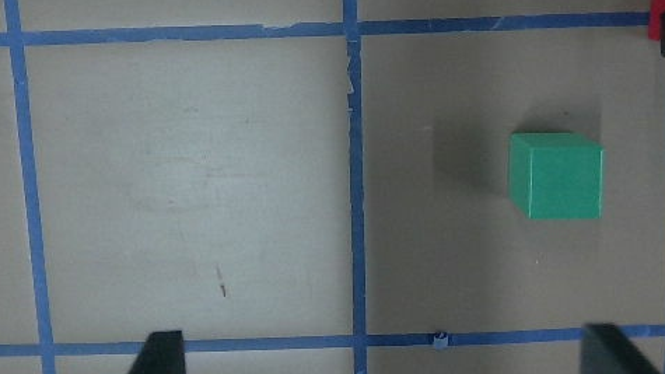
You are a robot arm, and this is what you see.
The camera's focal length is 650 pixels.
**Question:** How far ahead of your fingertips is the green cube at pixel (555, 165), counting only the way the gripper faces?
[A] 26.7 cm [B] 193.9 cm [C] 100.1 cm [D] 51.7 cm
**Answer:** [A]

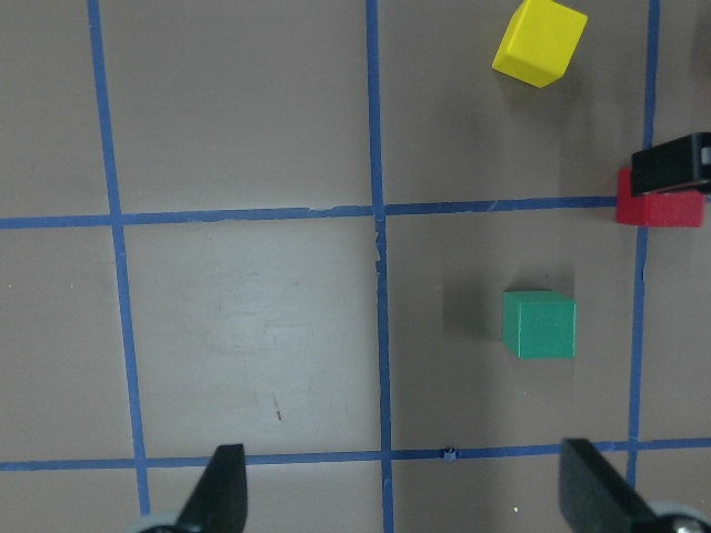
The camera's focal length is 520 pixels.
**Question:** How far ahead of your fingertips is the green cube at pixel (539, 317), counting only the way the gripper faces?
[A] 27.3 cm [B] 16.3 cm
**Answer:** [A]

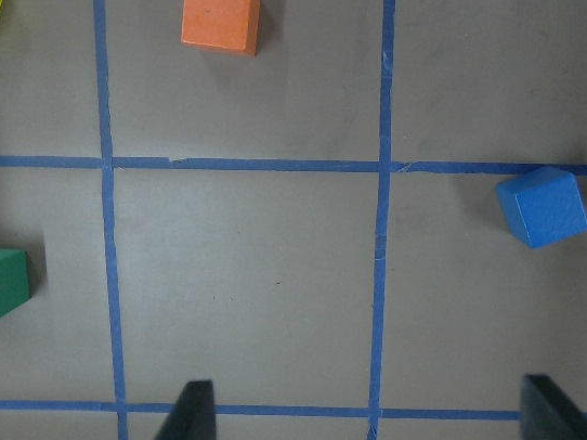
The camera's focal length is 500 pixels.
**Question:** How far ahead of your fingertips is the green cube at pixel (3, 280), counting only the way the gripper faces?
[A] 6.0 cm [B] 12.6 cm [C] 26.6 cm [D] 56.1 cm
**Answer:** [C]

